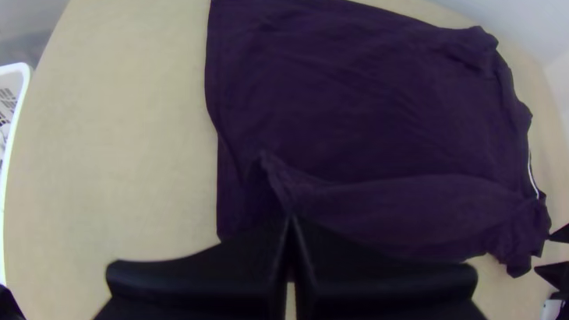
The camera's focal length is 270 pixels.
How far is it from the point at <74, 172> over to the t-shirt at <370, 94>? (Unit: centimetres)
36.3 cm
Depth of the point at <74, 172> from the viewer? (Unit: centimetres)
23.0 cm
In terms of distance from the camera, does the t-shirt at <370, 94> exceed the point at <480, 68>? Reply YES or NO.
NO
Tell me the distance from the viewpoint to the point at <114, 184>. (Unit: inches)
9.4 in
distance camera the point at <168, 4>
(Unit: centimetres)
30.8 cm
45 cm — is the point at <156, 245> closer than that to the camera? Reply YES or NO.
YES
